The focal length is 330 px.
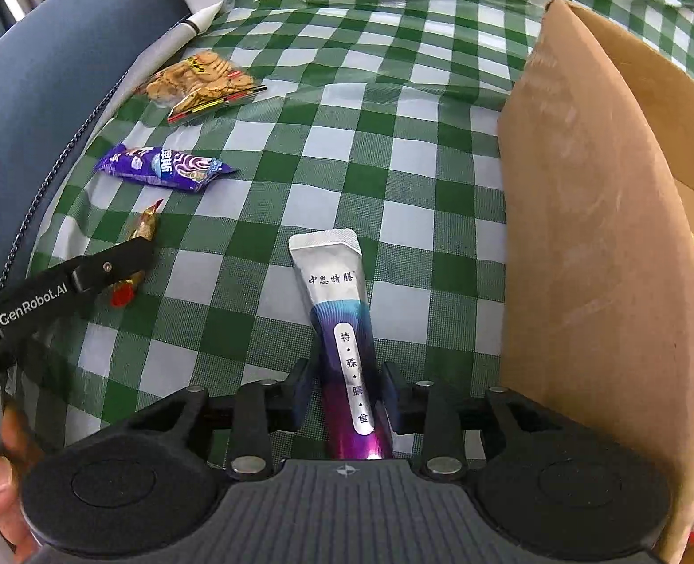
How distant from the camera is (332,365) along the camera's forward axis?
0.130 metres

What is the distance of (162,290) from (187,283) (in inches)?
0.71

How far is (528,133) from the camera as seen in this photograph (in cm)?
17.0

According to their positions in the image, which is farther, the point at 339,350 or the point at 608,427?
the point at 339,350

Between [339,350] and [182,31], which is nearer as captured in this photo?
[339,350]

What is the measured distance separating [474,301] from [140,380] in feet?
0.648

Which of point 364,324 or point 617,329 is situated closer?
point 617,329

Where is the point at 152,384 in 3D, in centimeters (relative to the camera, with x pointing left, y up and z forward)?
(11.0, -5.7, 15.8)

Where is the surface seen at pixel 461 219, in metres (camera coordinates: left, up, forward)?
(-0.073, 0.040, 0.201)

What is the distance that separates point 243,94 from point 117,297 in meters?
0.183

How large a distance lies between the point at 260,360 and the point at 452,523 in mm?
140

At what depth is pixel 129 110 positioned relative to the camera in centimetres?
22.9

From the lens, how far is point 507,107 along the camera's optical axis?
20.9cm

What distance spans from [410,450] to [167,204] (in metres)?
0.212

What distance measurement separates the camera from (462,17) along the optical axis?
0.285 metres

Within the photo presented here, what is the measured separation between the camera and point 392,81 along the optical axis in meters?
0.239

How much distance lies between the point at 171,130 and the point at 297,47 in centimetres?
14.3

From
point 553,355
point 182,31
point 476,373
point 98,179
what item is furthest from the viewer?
point 182,31

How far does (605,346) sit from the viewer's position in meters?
0.083

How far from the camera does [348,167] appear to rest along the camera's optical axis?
214 millimetres

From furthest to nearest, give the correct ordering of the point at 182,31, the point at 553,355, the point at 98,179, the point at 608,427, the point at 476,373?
the point at 182,31 → the point at 98,179 → the point at 476,373 → the point at 553,355 → the point at 608,427

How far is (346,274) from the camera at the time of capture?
0.477 feet

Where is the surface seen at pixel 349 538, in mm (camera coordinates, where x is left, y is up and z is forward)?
(0, -38, 38)
